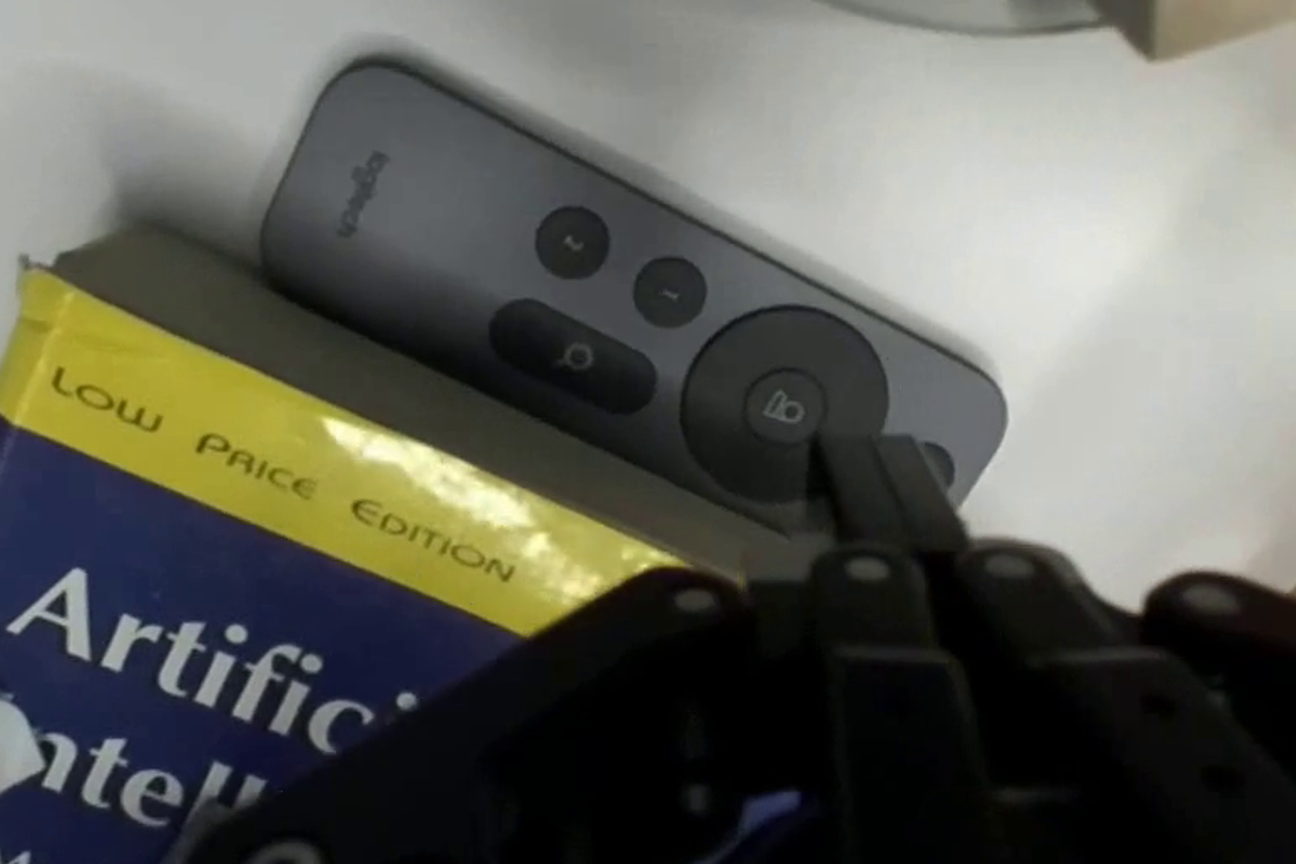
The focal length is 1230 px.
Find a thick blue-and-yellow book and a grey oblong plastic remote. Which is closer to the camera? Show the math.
Thick blue-and-yellow book: pixel (204, 569), depth ≈ 19.4 cm
Grey oblong plastic remote: pixel (622, 296), depth ≈ 22.2 cm
Depths: 19.4 < 22.2
Closer to the camera: thick blue-and-yellow book
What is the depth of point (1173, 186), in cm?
22.8
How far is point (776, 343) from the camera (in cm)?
22.7
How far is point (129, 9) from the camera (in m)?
0.21
